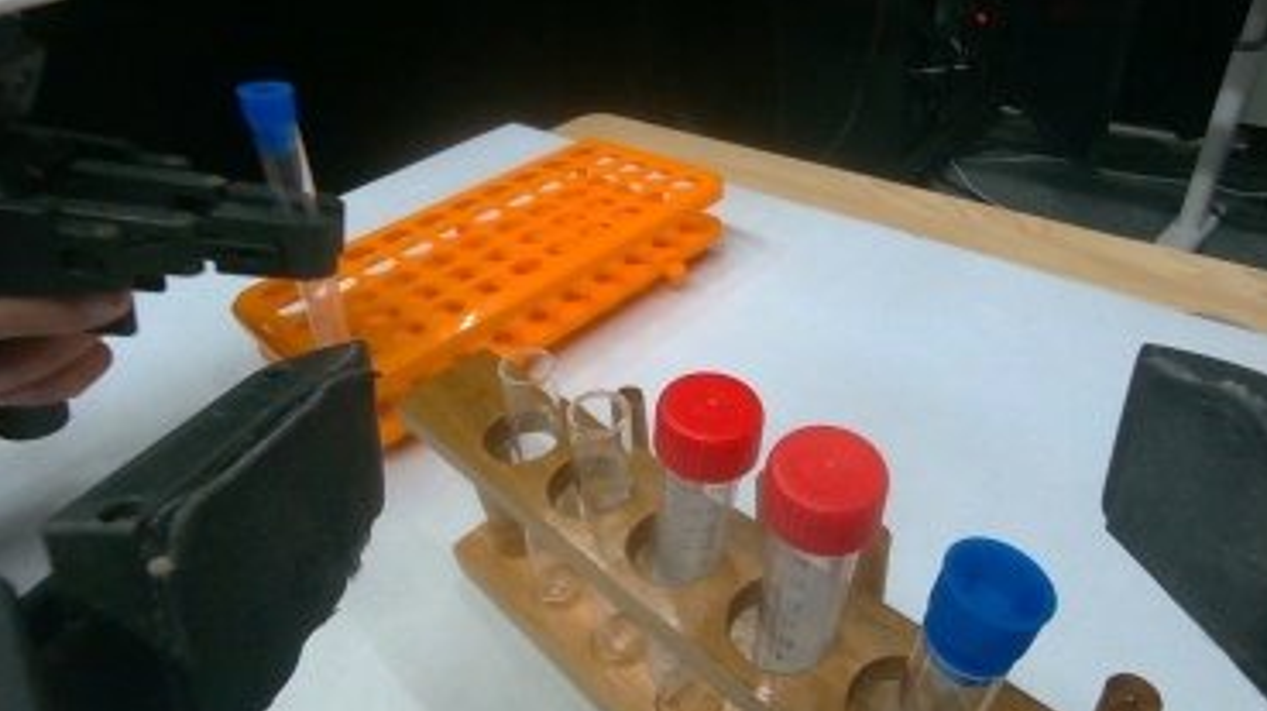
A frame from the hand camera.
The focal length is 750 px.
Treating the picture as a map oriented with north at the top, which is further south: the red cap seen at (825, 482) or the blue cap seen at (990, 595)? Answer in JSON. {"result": "the blue cap"}
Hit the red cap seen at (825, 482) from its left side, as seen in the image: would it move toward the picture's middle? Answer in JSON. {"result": "no"}
